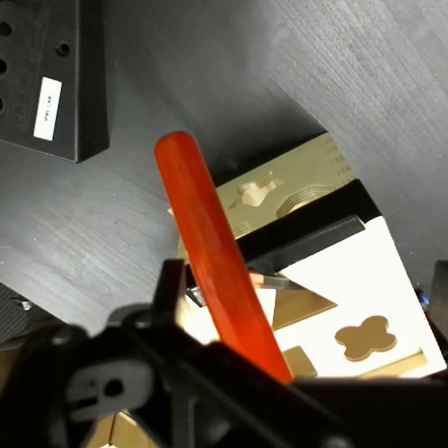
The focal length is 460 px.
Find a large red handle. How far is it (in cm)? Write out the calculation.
Location: (207, 237)
Endpoints: (193, 273), (240, 253)
Size in pixels = sqrt((240 - 193)**2 + (273 - 253)**2) = 51 px
Physical size ~ 2.0 cm
Distance from the camera = focal length * physical size / size in pixels = 460 * 2.0 / 51 = 18.0 cm
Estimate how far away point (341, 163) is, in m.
0.32
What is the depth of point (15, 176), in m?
0.40
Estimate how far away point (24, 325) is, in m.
1.53
